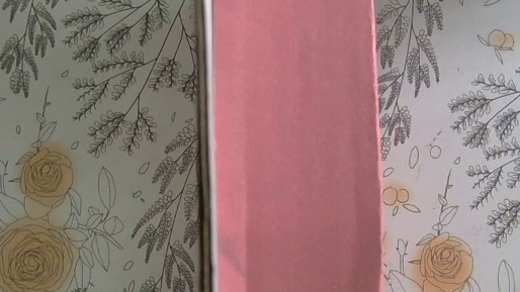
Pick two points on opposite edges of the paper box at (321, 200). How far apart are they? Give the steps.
Physical span ≈ 2.6 cm
Opposite edges: (214, 202), (380, 199)
Span in pixels = √((380 - 214)² + (202 - 199)²) = 166 px
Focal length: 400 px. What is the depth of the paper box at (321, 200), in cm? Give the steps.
Distance = focal length · physical span / span in pixels = 400 · 2.6 / 166 = 6.3 cm
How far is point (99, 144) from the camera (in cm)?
19.5
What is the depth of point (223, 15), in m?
0.062
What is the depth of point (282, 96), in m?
0.062
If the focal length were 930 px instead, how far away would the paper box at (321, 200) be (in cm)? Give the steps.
Distance = focal length · physical span / span in pixels = 930 · 2.6 / 166 = 14.6 cm
